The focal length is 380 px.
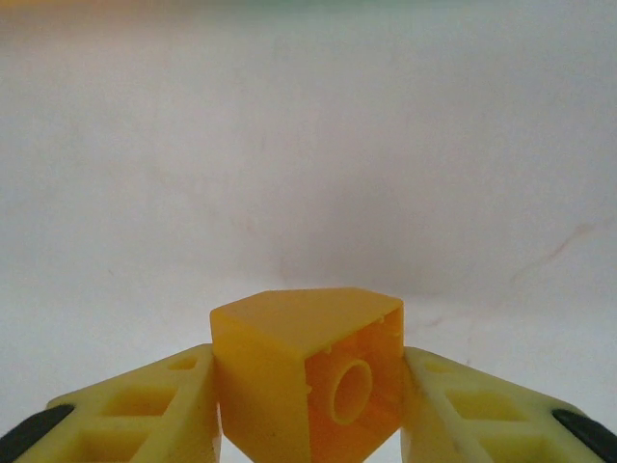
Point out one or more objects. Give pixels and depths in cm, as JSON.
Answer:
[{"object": "yellow lego", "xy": [307, 377], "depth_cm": 6.5}]

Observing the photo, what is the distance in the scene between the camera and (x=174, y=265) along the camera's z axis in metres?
0.154

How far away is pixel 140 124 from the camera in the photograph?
0.499 feet

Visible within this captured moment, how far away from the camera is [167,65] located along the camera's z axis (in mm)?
149

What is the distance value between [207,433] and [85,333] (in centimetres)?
11.7

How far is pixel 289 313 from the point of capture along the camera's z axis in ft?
0.260

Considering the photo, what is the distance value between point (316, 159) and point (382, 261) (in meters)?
0.046

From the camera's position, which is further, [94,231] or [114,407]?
[94,231]

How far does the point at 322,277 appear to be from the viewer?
14.6cm

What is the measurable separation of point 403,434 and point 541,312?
3.36 inches

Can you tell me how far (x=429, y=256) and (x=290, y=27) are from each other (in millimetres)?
100

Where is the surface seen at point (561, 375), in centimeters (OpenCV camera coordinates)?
(9.3, 5.3, 13.7)

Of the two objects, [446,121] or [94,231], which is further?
[94,231]

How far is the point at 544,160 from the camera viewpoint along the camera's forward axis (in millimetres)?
133

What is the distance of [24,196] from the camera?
16.1 centimetres

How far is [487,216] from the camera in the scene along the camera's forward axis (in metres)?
0.137

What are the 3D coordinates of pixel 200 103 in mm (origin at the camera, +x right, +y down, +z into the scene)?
(-42, -50, 148)

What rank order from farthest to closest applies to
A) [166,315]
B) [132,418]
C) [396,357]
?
[166,315], [396,357], [132,418]
